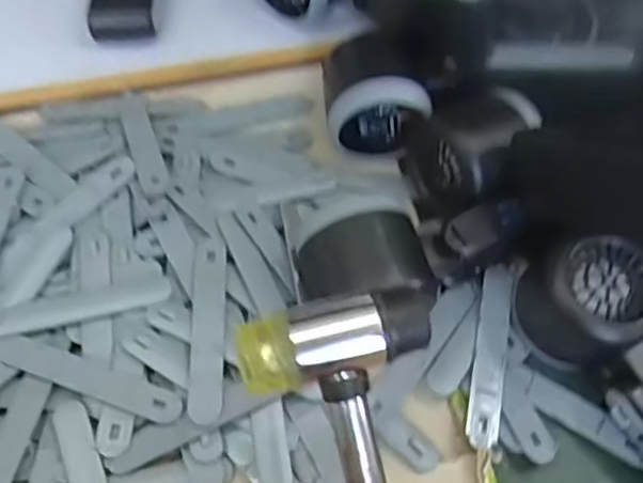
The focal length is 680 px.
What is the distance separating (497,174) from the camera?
343 millimetres

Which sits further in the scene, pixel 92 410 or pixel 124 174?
pixel 124 174

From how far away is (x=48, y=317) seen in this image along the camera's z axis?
0.336 meters

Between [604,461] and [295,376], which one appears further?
[604,461]

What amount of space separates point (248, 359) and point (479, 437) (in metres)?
0.148

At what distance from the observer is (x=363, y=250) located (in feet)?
1.045

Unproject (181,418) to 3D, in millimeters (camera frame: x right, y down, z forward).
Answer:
(-63, 79, 307)

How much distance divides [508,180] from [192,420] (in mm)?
191

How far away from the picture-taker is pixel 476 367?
12.86 inches

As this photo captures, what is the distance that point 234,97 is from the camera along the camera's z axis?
0.422 meters

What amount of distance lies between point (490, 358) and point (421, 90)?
14.6 centimetres

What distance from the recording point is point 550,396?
0.332 meters

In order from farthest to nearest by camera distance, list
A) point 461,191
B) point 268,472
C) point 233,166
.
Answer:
1. point 233,166
2. point 461,191
3. point 268,472

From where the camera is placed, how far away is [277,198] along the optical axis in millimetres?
373

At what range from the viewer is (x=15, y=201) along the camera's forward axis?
0.360 m

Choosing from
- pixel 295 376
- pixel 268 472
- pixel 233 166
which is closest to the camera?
pixel 295 376

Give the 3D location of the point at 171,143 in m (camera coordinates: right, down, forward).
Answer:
(-0.086, -0.056, 0.393)

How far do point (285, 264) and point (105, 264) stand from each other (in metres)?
0.092

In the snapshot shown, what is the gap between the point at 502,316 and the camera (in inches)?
13.52

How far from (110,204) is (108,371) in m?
0.091

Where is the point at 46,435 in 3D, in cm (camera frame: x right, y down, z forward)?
(-12.4, 8.8, 30.9)

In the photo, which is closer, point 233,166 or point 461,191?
point 461,191

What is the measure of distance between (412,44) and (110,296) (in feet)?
0.693
